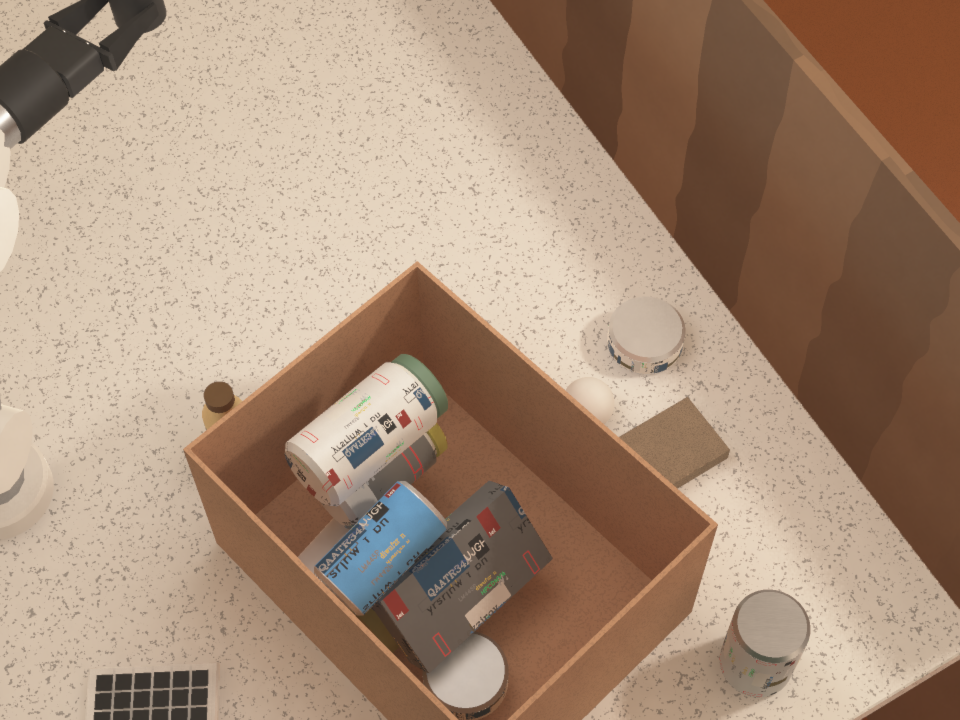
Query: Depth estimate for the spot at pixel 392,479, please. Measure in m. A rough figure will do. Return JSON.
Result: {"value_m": 1.6}
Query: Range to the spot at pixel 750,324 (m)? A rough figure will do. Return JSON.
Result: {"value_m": 2.1}
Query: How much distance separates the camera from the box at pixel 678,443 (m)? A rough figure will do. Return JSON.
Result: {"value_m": 1.7}
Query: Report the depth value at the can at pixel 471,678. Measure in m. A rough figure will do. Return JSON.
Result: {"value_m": 1.6}
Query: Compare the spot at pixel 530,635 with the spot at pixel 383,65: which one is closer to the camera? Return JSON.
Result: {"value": "spot at pixel 530,635"}
